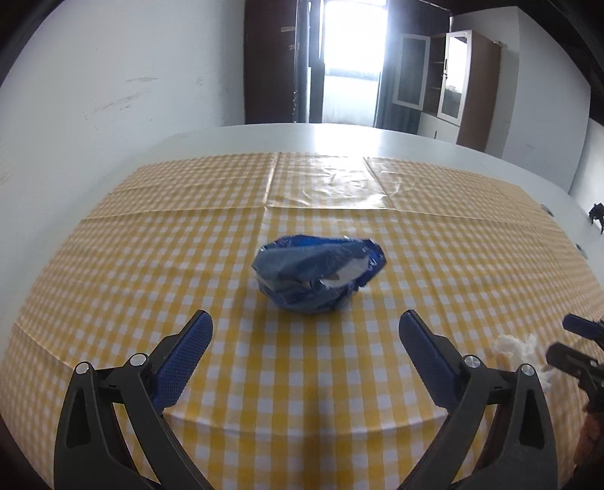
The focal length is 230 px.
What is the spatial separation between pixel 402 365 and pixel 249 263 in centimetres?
18.2

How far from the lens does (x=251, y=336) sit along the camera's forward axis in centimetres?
18.3

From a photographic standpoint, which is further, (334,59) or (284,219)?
(334,59)

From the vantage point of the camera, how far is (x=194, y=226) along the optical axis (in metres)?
0.294

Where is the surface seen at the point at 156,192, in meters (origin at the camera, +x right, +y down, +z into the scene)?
(-0.291, -0.113, 0.375)

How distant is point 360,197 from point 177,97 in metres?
1.005

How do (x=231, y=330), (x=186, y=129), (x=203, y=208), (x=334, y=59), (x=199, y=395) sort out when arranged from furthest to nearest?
1. (x=334, y=59)
2. (x=186, y=129)
3. (x=203, y=208)
4. (x=231, y=330)
5. (x=199, y=395)

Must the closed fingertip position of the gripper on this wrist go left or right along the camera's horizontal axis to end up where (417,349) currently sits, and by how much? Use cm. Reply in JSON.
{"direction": "right", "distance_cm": 5.0}

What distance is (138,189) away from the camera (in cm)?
39.4

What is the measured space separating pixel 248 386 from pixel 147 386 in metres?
0.107

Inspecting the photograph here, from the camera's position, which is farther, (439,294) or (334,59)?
(334,59)

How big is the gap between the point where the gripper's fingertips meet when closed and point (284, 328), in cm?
7.0

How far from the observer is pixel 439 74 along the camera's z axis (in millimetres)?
1721

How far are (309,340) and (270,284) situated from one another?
5.8 centimetres

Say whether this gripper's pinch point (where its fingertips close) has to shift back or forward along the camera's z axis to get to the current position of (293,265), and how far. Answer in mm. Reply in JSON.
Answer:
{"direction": "forward", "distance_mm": 28}

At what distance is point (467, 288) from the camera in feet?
0.731

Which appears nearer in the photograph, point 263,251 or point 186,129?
point 263,251

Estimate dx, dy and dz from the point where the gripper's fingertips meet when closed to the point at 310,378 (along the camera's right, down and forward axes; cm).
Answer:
(0.4, 6.2, 2.6)

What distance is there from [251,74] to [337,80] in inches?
60.56

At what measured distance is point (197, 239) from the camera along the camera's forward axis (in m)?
0.273

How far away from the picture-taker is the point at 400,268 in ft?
0.805

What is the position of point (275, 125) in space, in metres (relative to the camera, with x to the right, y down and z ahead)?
(-0.112, -0.457, 0.758)

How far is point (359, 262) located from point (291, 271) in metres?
0.048

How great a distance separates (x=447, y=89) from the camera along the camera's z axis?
1.675 m

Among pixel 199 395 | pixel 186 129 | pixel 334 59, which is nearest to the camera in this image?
pixel 199 395

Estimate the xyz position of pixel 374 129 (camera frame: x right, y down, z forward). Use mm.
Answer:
(273, -482, 802)

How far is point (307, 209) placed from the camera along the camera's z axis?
329 millimetres
